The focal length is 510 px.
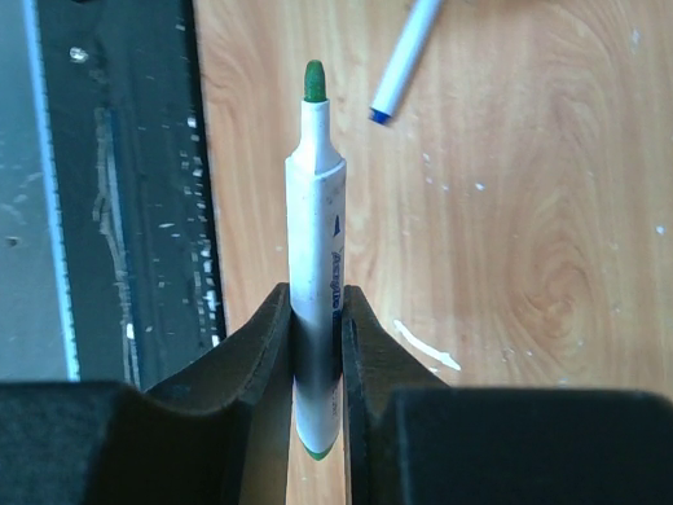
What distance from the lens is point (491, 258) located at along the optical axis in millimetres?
207

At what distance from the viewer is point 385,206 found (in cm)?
22.6

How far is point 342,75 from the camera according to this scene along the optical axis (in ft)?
0.750

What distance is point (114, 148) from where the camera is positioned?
0.296m

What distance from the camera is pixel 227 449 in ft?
0.178

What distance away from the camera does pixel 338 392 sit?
13.0 centimetres

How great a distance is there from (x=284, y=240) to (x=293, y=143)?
0.158 ft

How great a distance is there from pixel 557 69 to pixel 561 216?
0.057 m

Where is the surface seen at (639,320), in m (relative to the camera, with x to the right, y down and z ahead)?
(0.113, 0.025, 0.185)

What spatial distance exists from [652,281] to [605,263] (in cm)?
1.7

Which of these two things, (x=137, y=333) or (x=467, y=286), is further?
(x=137, y=333)

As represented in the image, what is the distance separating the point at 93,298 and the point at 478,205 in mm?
242

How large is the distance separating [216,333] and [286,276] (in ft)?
0.189

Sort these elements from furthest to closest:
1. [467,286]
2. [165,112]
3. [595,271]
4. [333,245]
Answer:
1. [165,112]
2. [467,286]
3. [595,271]
4. [333,245]

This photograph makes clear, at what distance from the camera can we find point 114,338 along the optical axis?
0.312 metres

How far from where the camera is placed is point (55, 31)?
0.309m

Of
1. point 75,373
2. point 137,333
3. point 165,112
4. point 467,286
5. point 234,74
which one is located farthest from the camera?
point 75,373

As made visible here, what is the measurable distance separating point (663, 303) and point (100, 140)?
300mm

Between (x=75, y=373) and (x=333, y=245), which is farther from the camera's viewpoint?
(x=75, y=373)

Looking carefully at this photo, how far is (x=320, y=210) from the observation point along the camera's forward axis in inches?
4.17

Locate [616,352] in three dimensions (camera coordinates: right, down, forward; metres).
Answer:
(0.106, 0.038, 0.190)

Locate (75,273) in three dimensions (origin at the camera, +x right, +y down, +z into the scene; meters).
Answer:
(-0.166, 0.014, 0.322)

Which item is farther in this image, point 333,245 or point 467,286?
point 467,286
